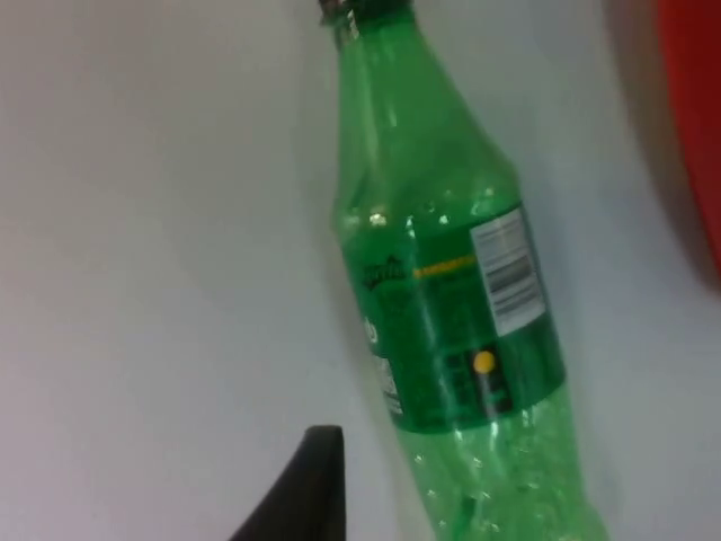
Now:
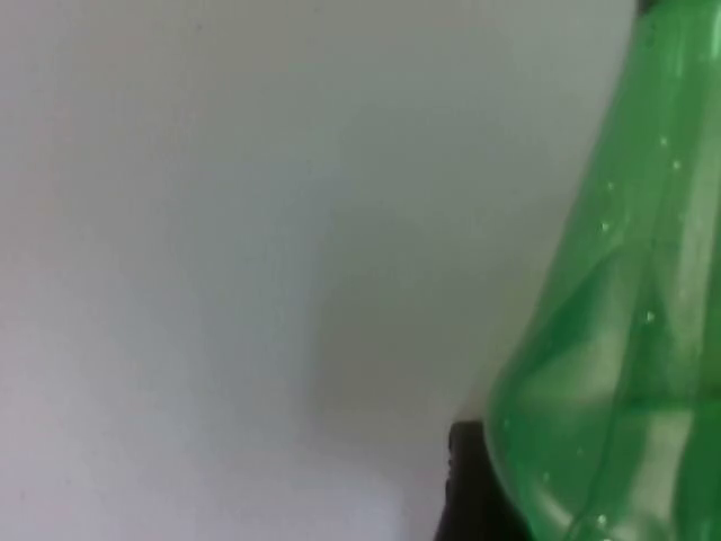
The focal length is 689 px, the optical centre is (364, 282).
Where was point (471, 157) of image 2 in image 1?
[325, 114]
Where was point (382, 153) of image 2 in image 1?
[287, 115]
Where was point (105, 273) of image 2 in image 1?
[173, 174]
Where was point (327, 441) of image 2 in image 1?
[276, 249]
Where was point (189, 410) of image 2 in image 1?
[212, 237]
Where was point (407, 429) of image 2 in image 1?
[312, 242]
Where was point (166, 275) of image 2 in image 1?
[198, 174]
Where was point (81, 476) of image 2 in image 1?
[165, 272]
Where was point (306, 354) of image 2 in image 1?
[263, 207]
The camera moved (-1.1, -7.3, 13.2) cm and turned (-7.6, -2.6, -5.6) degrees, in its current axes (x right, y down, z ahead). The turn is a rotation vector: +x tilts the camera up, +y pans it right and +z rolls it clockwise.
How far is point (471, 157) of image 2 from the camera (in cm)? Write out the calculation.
Same point in image 1: (325, 114)
Lens distortion: small
Corrected for the turn = (325, 114) rotated by (7.6, 2.6, 5.6) degrees = (377, 12)
Disparity in y = 12 - 157 = -145 px
Pixels from centre = 12 - 282 = -270 px
Depth = (focal length * move down - pixels from centre * move ahead) / disparity = (689 * (-7.3) - (-270) * 13.2) / (-145) = (-5029.7 - (-3564)) / (-145) = -1465.7 / (-145) = 10.1 cm
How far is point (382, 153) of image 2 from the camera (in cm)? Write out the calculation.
Same point in image 1: (287, 115)
Lens distortion: small
Corrected for the turn = (287, 115) rotated by (7.6, 2.6, 5.6) degrees = (338, 10)
Disparity in y = 10 - 153 = -143 px
Pixels from centre = 10 - 282 = -272 px
Depth = (focal length * move down - pixels from centre * move ahead) / disparity = (689 * (-7.3) - (-272) * 13.2) / (-143) = (-5029.7 - (-3590.4)) / (-143) = -1439.3 / (-143) = 10.1 cm
